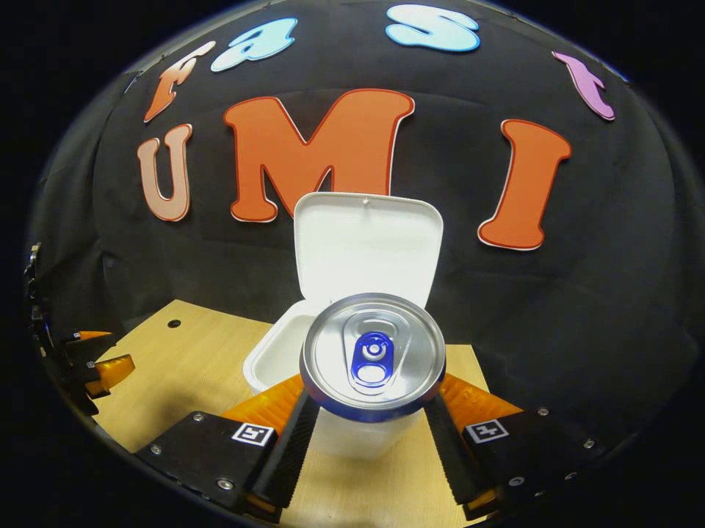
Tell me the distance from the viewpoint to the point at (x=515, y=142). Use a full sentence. In this image, the depth of the point at (x=515, y=142) is roughly 27 centimeters.
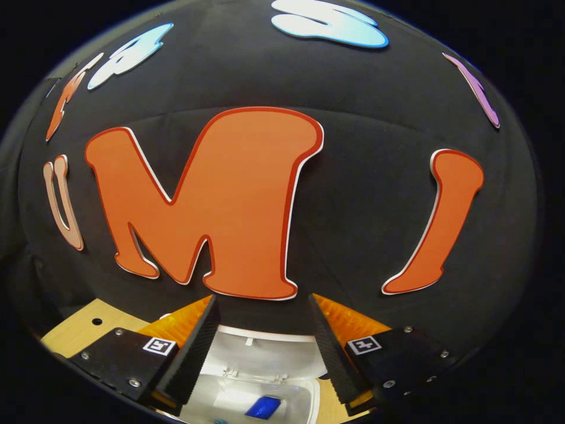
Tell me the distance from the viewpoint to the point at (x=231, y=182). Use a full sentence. In this image, the depth of the point at (x=231, y=182) is roughly 19 centimeters.
